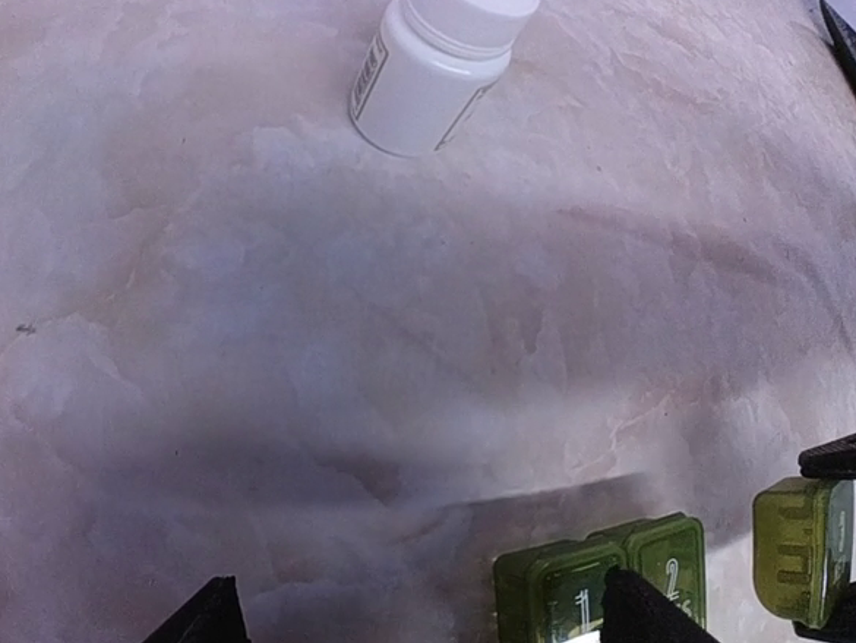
Horizontal move in the image needed to bring the bottle at (439, 53) to the green container at (804, 516): right.
the on-screen vertical direction for getting the bottle at (439, 53) to the green container at (804, 516) is down
